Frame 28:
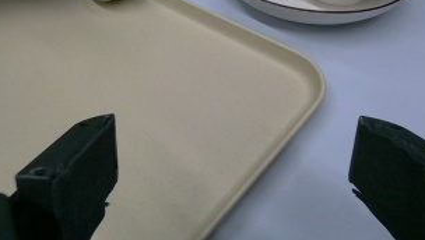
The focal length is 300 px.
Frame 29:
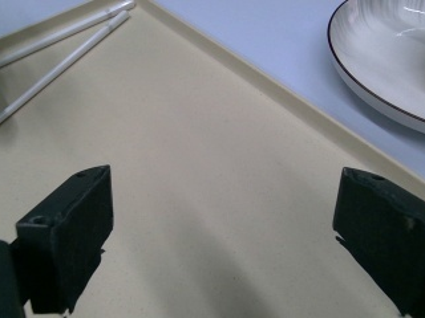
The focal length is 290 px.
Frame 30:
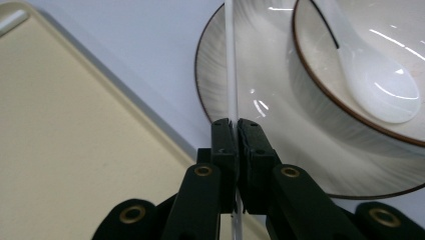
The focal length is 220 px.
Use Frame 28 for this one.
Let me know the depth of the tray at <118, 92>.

8.6 inches.

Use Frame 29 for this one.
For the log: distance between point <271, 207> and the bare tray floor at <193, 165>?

2.3 inches.

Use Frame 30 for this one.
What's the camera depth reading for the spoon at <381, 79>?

6.4 inches.

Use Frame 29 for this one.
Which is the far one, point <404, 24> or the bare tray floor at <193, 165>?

Point <404, 24>.

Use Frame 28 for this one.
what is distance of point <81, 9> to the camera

11.3 inches.

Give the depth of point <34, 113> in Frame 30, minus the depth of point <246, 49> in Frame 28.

-2.3 inches.

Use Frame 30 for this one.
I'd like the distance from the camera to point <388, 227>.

2.0 inches.

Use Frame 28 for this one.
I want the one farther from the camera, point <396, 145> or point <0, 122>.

Point <0, 122>.

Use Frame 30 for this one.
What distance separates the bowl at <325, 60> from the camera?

6.7 inches.

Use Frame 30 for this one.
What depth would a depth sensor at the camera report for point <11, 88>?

7.7 inches.

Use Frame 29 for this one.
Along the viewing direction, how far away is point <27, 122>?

8.6 inches.

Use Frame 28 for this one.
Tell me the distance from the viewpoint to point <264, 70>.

9.0 inches.

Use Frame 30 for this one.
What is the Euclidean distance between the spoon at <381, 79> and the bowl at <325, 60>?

1.7 inches.

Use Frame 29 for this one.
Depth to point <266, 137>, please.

8.1 inches.

